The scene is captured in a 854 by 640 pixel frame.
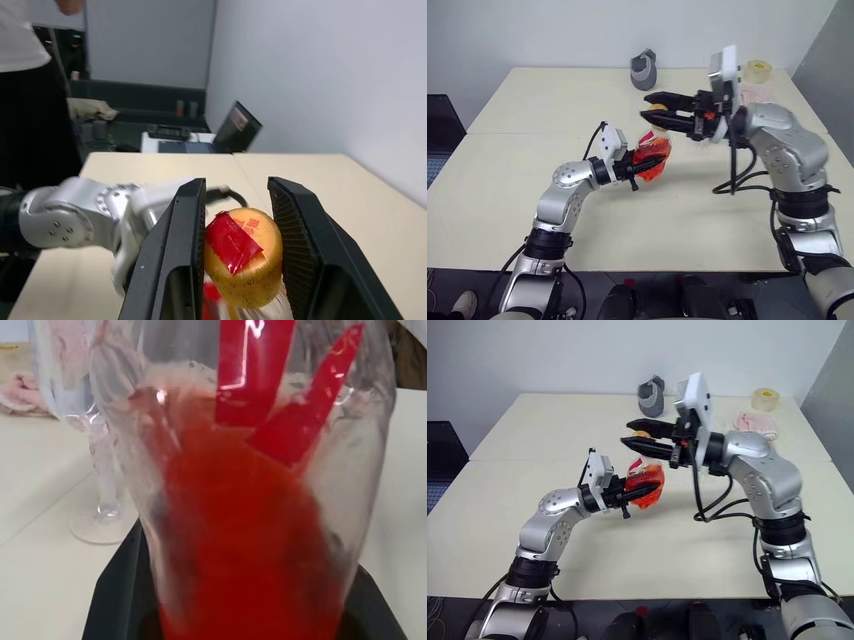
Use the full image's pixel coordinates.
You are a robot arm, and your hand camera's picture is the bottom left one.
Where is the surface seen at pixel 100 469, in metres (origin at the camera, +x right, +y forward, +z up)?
(-0.086, 0.284, 0.008)

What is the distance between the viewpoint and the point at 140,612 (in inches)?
2.40

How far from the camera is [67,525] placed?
0.310 m

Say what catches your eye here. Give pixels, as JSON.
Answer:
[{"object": "wine glass", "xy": [73, 387]}]

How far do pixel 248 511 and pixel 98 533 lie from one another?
0.261m

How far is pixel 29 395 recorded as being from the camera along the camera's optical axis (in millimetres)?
503

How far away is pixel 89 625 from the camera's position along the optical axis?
6.2 cm

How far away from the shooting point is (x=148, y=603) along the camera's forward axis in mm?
62

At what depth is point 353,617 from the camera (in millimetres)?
66

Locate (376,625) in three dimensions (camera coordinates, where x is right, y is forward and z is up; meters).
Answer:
(0.027, 0.066, -0.024)

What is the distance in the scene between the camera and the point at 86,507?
1.074ft

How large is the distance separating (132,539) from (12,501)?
12.10 inches

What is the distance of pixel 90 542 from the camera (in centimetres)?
29.1

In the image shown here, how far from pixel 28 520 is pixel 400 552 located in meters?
0.293
